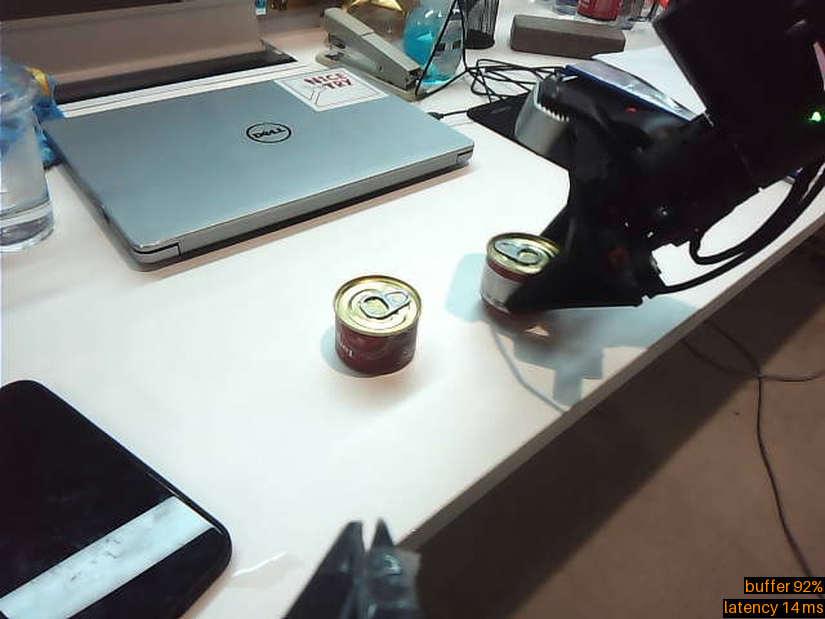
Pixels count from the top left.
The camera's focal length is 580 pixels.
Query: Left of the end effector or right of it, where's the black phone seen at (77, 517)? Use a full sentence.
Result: The black phone seen at (77, 517) lies to the gripper's left.
